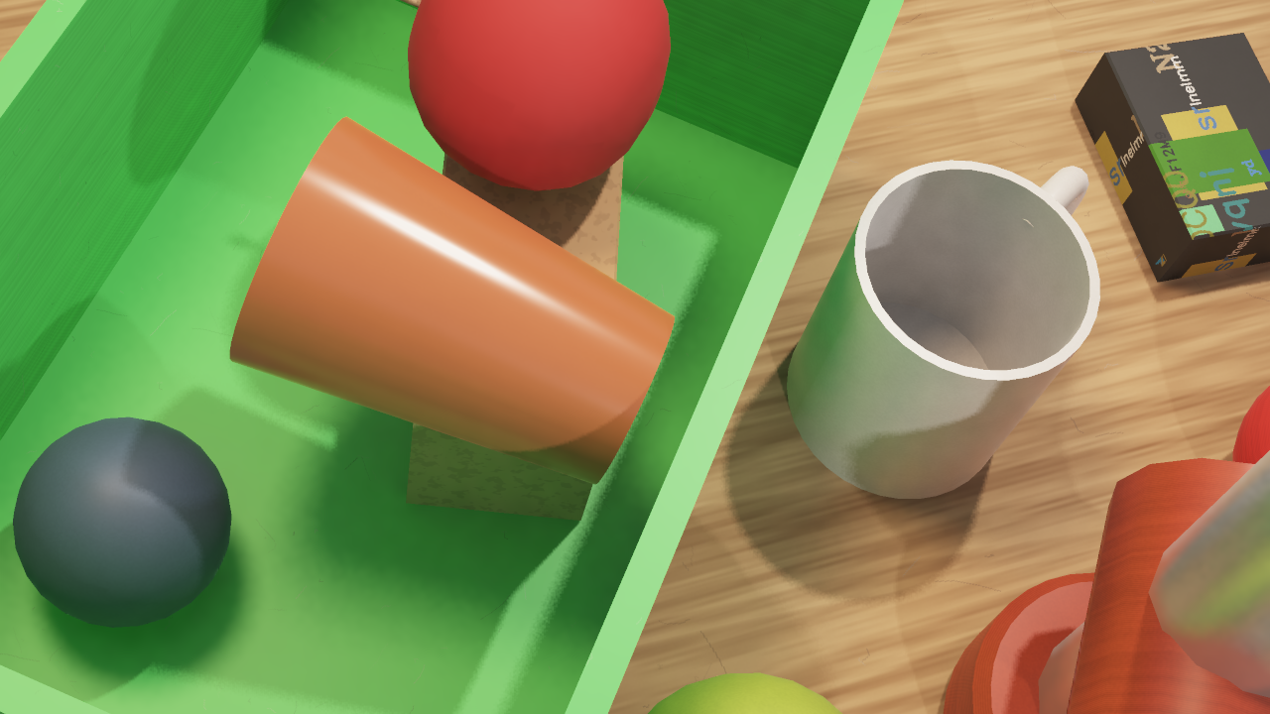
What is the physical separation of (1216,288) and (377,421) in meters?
0.29

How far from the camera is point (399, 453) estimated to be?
52.8 centimetres

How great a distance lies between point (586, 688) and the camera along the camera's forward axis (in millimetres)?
382

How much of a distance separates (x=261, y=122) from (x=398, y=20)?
0.06 m

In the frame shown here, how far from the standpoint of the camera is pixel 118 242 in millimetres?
537

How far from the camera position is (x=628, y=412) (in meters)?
0.43

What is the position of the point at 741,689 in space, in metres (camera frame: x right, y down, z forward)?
(0.028, 0.086, 0.452)

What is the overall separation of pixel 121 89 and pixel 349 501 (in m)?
0.14

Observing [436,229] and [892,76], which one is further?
[892,76]

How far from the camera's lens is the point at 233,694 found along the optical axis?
48.7cm

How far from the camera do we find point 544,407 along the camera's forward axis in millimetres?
429

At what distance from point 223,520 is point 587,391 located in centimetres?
11.4

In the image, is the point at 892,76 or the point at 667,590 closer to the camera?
the point at 667,590

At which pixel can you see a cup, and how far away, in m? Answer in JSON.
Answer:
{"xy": [446, 312], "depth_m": 0.422}

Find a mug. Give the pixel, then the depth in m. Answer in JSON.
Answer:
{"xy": [962, 300], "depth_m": 0.564}

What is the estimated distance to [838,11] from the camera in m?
0.53

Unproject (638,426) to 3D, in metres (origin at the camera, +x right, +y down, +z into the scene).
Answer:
(0.001, 0.022, 0.544)

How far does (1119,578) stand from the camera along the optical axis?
0.43 m

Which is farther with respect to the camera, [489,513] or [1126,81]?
[1126,81]
